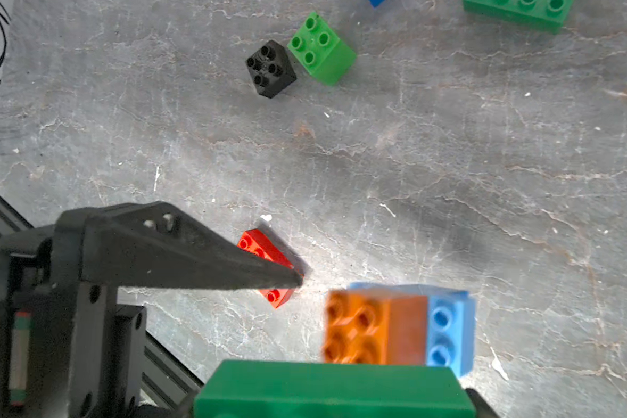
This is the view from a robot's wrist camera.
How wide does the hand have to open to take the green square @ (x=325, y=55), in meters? Something like 0.031 meters.
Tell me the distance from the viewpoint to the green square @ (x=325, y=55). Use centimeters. It's 26.2 centimeters away.
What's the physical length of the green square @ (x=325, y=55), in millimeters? It's 46 millimeters long.
